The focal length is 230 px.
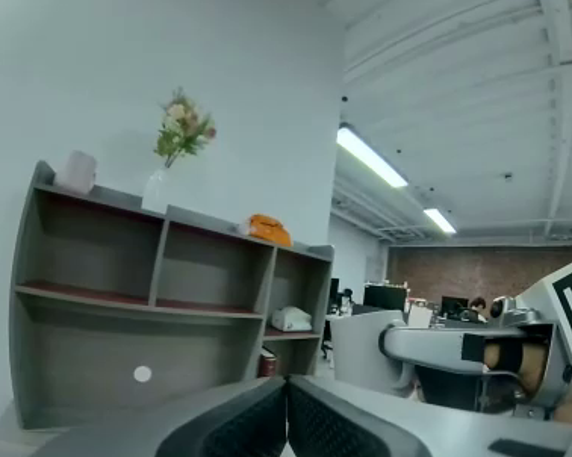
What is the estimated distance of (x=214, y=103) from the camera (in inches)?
29.73

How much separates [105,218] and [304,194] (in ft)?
2.351

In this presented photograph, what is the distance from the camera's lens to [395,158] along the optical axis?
2.809m

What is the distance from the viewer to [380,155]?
2156mm

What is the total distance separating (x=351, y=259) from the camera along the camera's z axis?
13.621 feet

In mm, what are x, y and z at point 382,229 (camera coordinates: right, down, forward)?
(1919, -12, 4378)

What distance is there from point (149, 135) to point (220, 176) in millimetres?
255

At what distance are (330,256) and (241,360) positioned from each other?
0.477 m

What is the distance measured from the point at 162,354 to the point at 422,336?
668 mm

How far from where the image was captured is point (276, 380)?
0.311 ft

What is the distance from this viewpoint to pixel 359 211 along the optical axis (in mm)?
4142

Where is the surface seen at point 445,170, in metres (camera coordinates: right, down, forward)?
(2.150, -0.843, 2.729)

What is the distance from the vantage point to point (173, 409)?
0.062 metres

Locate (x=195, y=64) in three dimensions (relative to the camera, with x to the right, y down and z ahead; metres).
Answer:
(-0.322, -0.604, 0.725)

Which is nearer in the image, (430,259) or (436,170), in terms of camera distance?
(436,170)

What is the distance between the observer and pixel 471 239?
3979 mm

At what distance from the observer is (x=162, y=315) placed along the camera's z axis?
56.3cm

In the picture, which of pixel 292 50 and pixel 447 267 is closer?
pixel 292 50

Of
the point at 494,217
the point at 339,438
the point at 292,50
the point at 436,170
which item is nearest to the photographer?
the point at 339,438

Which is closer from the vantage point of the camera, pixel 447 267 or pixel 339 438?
pixel 339 438

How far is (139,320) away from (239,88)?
86.7 centimetres

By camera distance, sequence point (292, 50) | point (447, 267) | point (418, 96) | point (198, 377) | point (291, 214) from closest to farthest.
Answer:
point (198, 377) → point (291, 214) → point (292, 50) → point (418, 96) → point (447, 267)

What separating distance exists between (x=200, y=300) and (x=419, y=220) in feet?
15.280
